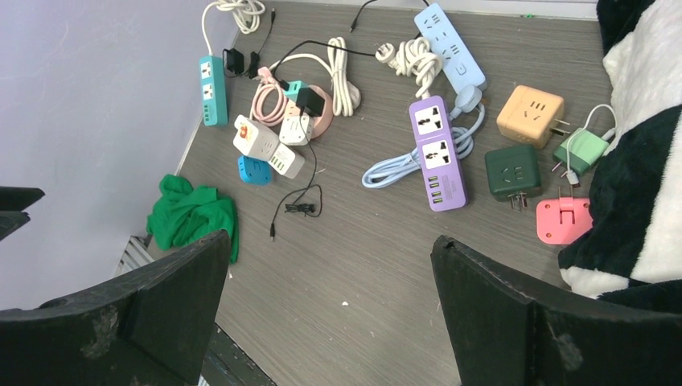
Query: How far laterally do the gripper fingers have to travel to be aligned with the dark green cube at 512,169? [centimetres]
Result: right: 21.9 cm
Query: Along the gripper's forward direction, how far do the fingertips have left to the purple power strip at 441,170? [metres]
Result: 0.253 m
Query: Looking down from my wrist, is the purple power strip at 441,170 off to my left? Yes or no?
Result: no
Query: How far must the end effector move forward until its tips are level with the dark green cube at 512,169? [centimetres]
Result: 21.5 cm
